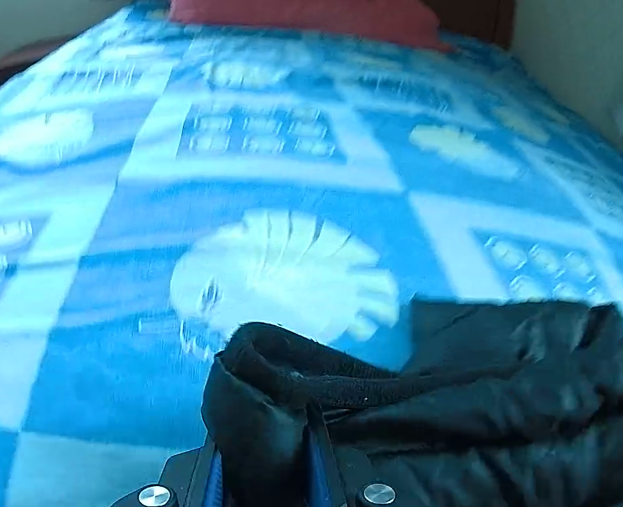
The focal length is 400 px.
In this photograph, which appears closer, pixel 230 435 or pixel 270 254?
pixel 230 435

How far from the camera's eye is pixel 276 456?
91 mm

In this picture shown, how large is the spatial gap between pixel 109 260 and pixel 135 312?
50mm

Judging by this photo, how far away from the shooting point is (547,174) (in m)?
0.471

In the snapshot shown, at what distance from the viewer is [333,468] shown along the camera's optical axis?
0.253ft

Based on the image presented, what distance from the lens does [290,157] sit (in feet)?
1.162

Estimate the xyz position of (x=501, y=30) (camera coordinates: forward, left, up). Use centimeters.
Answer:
(131.1, -79.0, 94.1)

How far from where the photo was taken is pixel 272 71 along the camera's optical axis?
573 mm

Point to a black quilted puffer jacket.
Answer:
(557, 458)

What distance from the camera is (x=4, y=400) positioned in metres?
0.137

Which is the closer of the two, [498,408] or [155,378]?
[498,408]

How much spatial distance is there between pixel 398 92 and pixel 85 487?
0.621 meters

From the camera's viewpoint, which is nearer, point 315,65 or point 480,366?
point 480,366

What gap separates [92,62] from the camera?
1.884ft

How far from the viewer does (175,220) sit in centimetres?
25.9

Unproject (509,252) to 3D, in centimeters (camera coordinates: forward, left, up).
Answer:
(30.8, -16.8, 0.6)

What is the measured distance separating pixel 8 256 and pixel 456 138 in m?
0.494

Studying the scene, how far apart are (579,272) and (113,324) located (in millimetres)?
380

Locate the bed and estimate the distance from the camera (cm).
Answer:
[277, 158], 34.8 cm
